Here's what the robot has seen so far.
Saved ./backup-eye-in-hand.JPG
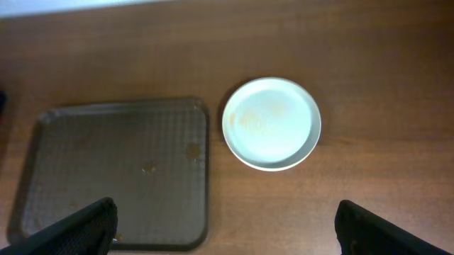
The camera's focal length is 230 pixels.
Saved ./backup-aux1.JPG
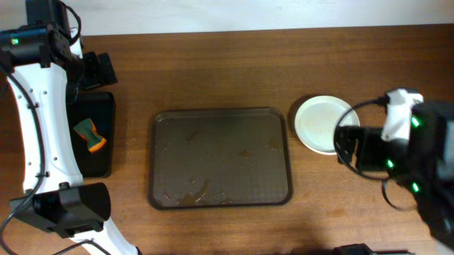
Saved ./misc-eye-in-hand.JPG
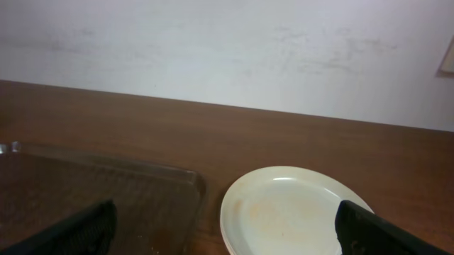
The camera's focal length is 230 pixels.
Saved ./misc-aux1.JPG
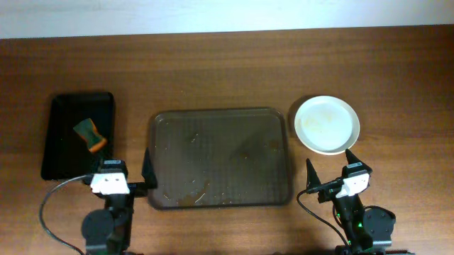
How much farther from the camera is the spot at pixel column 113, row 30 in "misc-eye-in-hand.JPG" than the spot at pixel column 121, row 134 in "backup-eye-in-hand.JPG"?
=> 0.115 meters.
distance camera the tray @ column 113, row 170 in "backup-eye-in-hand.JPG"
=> 0.481 meters.
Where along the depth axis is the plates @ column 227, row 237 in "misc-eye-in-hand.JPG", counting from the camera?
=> 0.259 meters.
